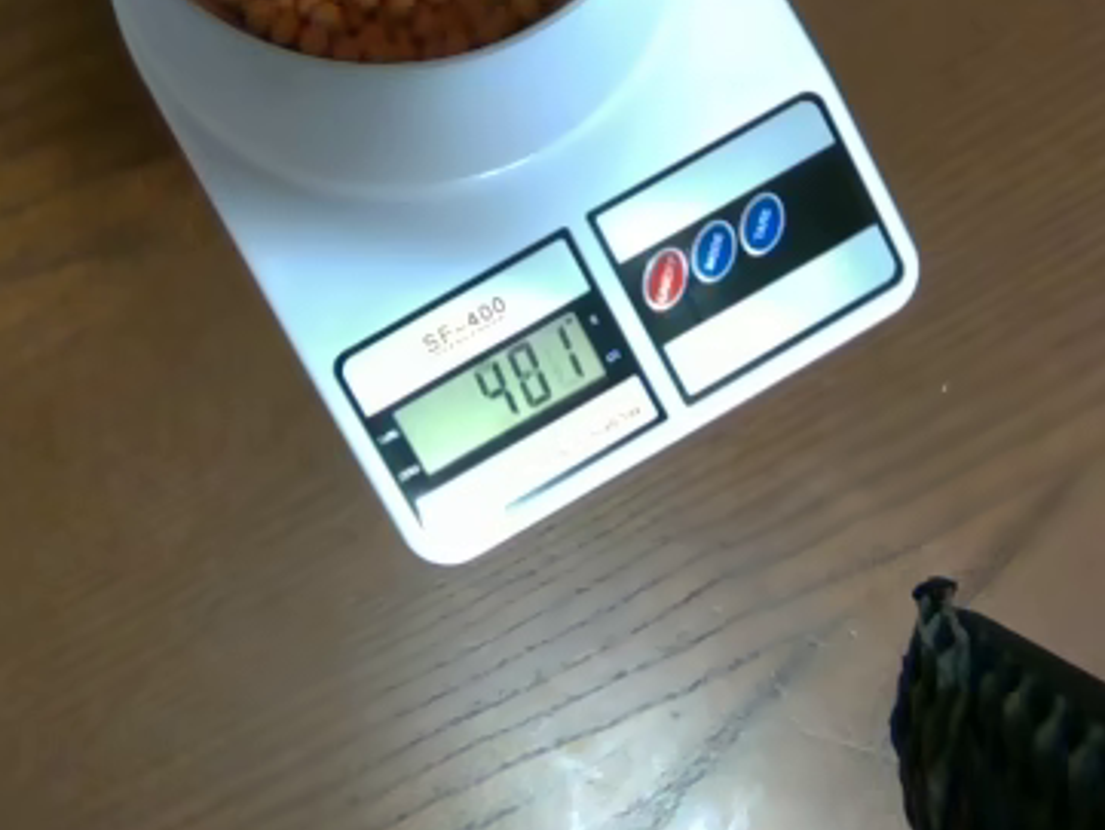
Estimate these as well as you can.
**What's the z-distance of the white scale from the camera? Tell me briefly.**
Seen from the camera, the white scale lies at a depth of 25 centimetres.

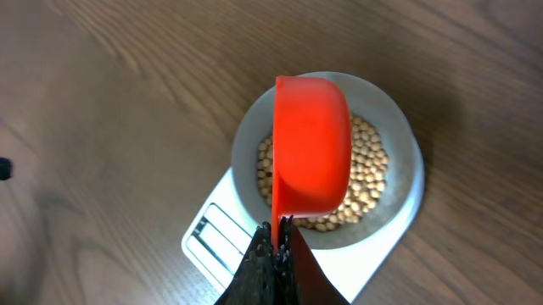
**What's the z-distance of the red plastic scoop from the camera? Tell me briefly.**
Seen from the camera, the red plastic scoop lies at a depth of 10 centimetres.

